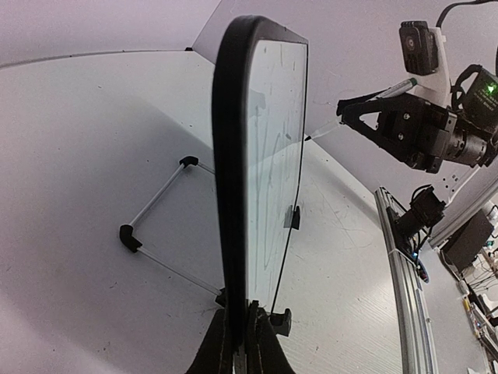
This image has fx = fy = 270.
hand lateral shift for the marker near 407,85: Right: 165 millimeters.
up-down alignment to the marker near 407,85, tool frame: Up: 81 millimeters.
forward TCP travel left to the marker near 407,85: 179 millimeters.
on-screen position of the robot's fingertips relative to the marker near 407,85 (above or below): Below.
